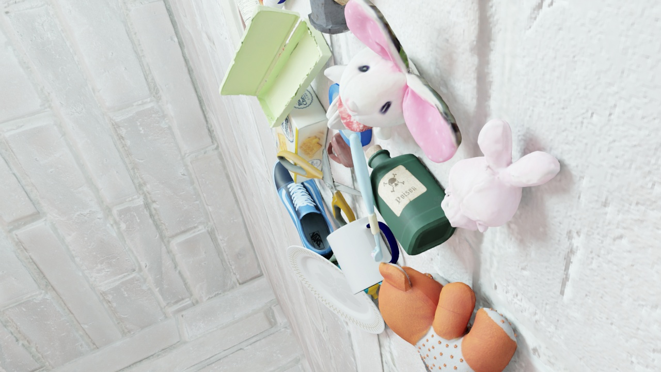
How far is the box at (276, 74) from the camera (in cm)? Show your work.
Edges: (290, 10), (235, 95)
Actual size parallel to the image plane ≈ 15.0 cm
Apparent size = √((290 − 235)² + (95 − 10)²) = 101 px
Focal length ≈ 470 px
Depth = focal length × actual size / apparent size = 470 × 15.0 / 101 = 69.8 cm
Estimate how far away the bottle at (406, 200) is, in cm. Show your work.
Edges: (374, 145), (440, 244)
Actual size parallel to the image plane ≈ 13.2 cm
Apparent size = √((440 − 374)² + (244 − 145)²) = 119 px
Depth = focal length × actual size / apparent size = 470 × 13.2 / 119 = 52.1 cm
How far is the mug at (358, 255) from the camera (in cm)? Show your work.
Edges: (348, 223), (379, 284)
Actual size parallel to the image plane ≈ 10.4 cm
Apparent size = √((379 − 348)² + (284 − 223)²) = 68 px
Depth = focal length × actual size / apparent size = 470 × 10.4 / 68 = 71.9 cm
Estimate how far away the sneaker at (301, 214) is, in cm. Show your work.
Edges: (278, 160), (326, 258)
Actual size parallel to the image plane ≈ 21.9 cm
Apparent size = √((326 − 278)² + (258 − 160)²) = 109 px
Depth = focal length × actual size / apparent size = 470 × 21.9 / 109 = 94.4 cm
